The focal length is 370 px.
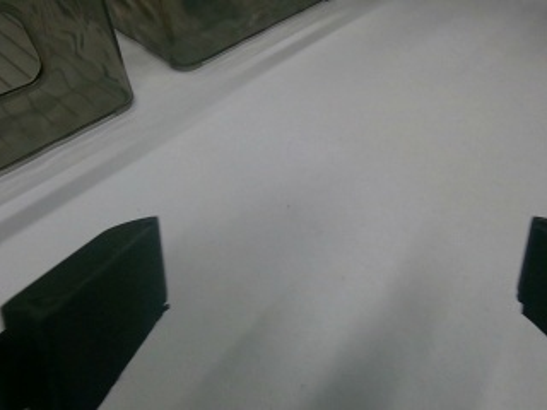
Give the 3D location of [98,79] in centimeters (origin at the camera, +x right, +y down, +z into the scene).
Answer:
(-7.8, -5.7, 17.4)

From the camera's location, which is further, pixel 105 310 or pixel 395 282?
pixel 395 282

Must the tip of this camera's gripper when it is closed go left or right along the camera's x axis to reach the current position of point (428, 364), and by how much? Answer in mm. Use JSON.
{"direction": "right", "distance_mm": 34}

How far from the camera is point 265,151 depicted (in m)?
0.183

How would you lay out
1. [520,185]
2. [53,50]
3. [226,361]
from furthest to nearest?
1. [520,185]
2. [53,50]
3. [226,361]

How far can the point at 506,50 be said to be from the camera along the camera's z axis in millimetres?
251

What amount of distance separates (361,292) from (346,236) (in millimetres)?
25

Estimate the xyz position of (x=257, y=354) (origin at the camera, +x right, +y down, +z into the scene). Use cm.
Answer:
(-0.5, 5.1, 12.7)

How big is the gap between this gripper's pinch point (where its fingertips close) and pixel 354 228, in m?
0.049

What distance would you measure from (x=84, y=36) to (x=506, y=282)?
201 mm

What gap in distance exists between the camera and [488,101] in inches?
8.46

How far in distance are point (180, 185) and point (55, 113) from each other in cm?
6.1

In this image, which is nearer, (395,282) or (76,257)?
(76,257)

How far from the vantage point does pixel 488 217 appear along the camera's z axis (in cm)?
16.4

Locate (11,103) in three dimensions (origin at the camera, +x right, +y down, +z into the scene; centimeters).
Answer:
(-10.1, -3.9, 15.3)

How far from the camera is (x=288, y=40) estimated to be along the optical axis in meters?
0.242

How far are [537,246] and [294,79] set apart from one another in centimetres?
17.2

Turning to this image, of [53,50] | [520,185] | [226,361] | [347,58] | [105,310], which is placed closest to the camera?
[105,310]

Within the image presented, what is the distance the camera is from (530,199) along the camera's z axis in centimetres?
17.1

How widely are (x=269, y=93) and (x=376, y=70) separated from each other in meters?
0.072

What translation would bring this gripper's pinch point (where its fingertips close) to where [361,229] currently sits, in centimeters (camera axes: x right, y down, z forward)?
(1.8, 0.3, 4.6)

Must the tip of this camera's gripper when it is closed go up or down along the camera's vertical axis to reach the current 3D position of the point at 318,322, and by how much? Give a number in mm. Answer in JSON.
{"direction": "down", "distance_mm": 35}

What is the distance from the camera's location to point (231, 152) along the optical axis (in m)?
0.182

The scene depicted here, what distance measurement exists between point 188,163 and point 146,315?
0.346 ft

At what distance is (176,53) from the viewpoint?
0.682ft

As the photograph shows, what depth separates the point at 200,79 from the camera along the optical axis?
213 mm

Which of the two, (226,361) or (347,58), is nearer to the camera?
(226,361)
